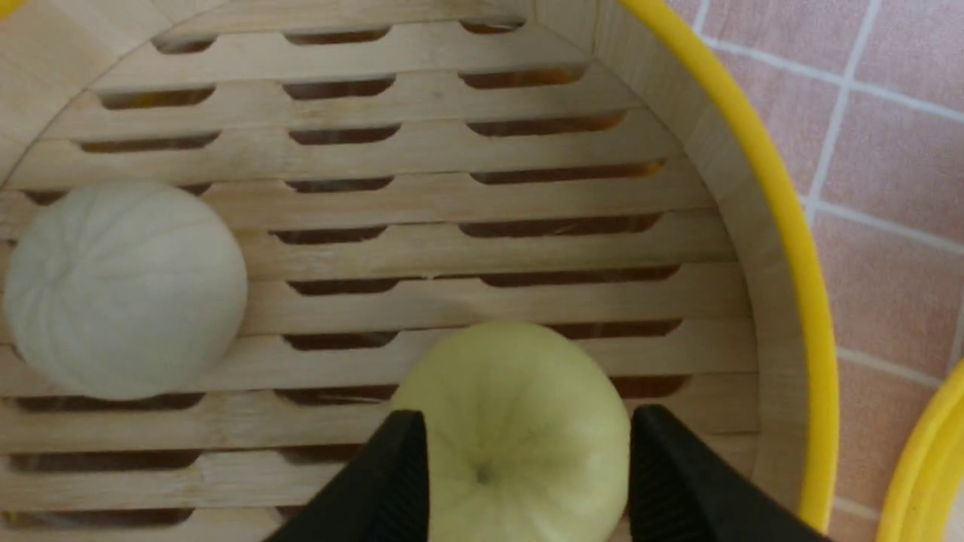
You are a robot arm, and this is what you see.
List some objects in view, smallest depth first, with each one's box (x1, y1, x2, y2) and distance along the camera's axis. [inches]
1. white dumpling: [392, 322, 630, 542], 5.0 in
2. white dumpling: [3, 181, 247, 400], 5.7 in
3. yellow round container: [877, 364, 964, 542], 6.6 in
4. bamboo steamer basket: [0, 0, 837, 542], 7.3 in

